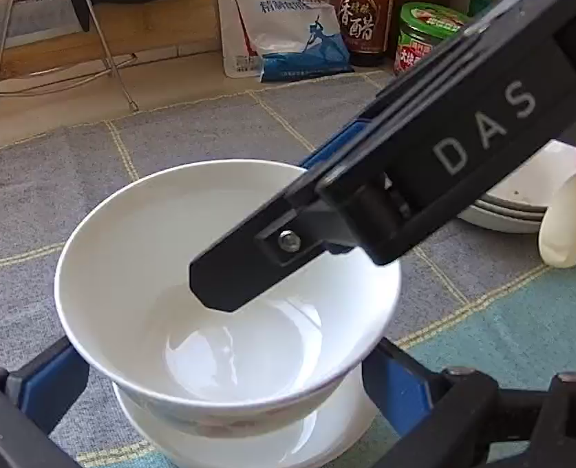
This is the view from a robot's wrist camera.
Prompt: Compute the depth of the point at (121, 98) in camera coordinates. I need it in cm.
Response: Maybe 48.8cm.

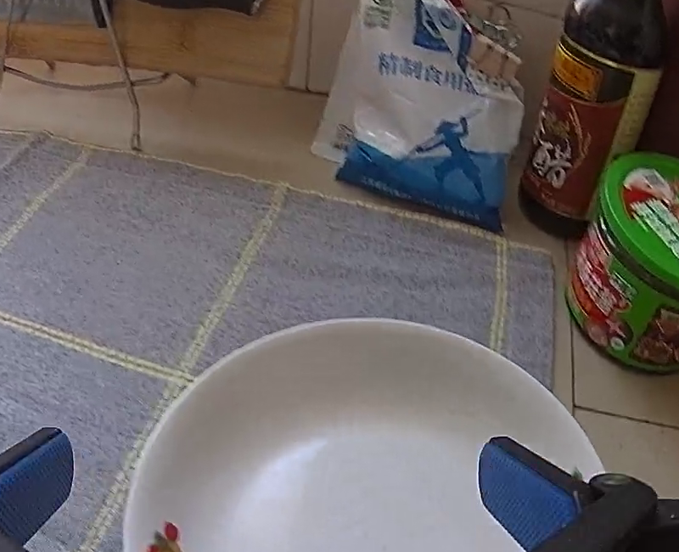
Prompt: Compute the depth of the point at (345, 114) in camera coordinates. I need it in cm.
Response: Maybe 44.0cm.

